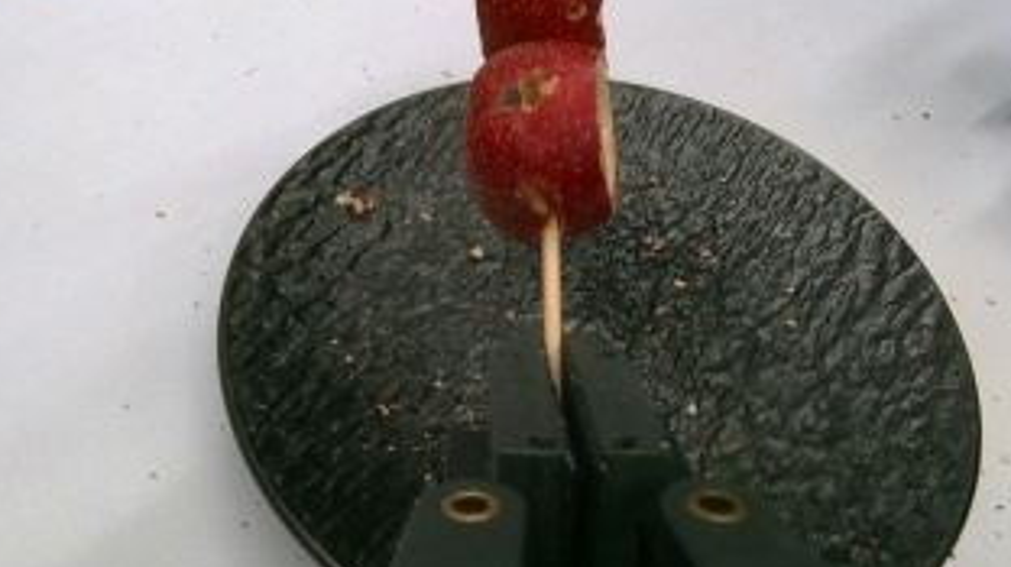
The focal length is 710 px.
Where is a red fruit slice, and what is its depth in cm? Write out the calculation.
Location: (539, 118)
Edges: (468, 144), (614, 144)
Span in pixels = 614 − 468 = 146 px
Physical span ≈ 2.2 cm
Depth = focal length × physical span / span in pixels = 710 × 2.2 / 146 = 10.7 cm
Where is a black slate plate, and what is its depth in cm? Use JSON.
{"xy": [759, 286], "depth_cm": 22.2}
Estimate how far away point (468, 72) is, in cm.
29.4
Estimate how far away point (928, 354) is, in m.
0.199
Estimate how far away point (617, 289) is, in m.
0.219
